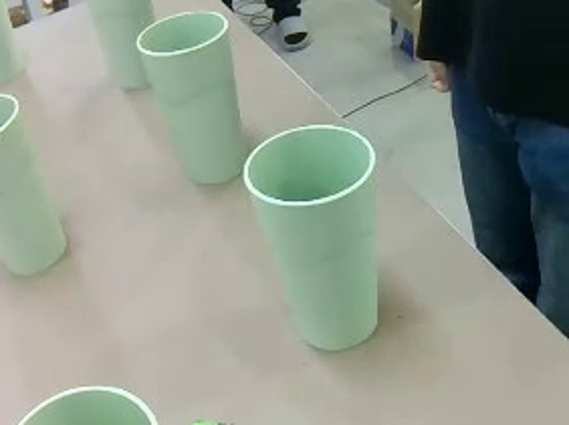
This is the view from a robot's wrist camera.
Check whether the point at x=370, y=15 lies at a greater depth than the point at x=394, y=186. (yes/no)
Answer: Yes.
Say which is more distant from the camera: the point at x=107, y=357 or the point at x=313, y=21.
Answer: The point at x=313, y=21 is the farther one.
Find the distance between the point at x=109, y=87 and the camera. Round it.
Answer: I'd estimate 38 inches.
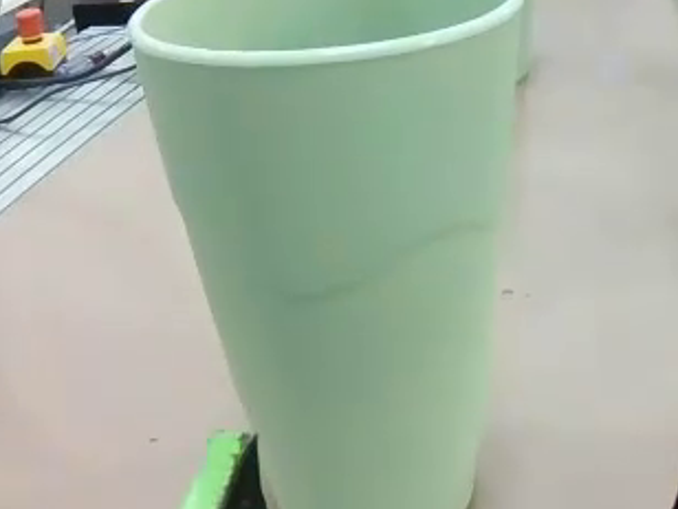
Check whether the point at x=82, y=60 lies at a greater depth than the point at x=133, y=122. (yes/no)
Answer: Yes.
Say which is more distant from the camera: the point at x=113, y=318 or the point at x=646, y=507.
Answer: The point at x=113, y=318 is the farther one.
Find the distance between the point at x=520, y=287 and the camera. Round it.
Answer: I'd estimate 14 inches.
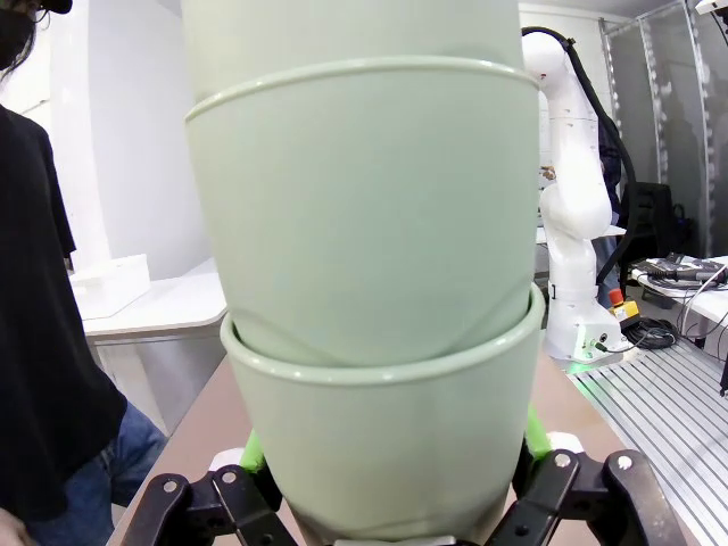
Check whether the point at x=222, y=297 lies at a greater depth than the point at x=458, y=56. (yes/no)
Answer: Yes.
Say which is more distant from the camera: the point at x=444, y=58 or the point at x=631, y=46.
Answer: The point at x=631, y=46 is the farther one.
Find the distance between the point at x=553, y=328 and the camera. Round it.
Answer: I'd estimate 35 inches.
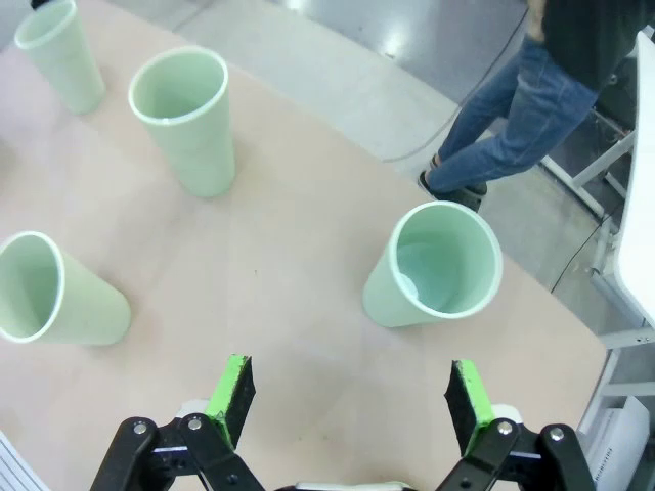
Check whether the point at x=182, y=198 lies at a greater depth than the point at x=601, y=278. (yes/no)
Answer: No.
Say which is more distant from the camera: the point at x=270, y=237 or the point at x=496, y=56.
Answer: The point at x=496, y=56 is the farther one.
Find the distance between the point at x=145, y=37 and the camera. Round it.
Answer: I'd estimate 19 inches.
